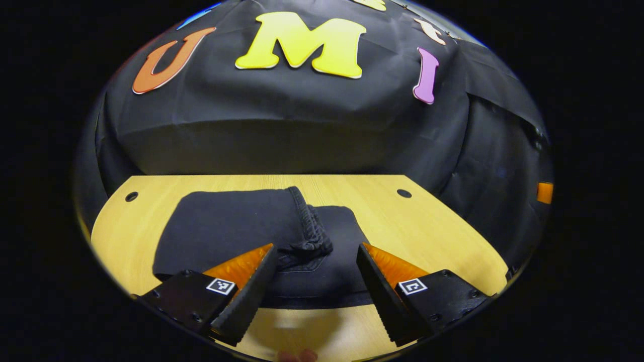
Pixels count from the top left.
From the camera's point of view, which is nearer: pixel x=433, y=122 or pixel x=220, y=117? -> Pixel x=220, y=117
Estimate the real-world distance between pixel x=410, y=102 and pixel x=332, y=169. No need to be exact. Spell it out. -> Fifteen inches
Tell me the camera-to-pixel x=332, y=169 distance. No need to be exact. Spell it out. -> Nineteen inches
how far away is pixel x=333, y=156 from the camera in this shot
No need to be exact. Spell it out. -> Nineteen inches
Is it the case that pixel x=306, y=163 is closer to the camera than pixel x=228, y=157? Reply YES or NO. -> NO
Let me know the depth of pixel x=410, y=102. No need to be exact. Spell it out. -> Seventeen inches
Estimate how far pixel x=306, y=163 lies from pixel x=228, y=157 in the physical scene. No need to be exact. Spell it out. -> Nine inches
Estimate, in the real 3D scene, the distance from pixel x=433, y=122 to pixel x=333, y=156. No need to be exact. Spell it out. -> Nineteen inches
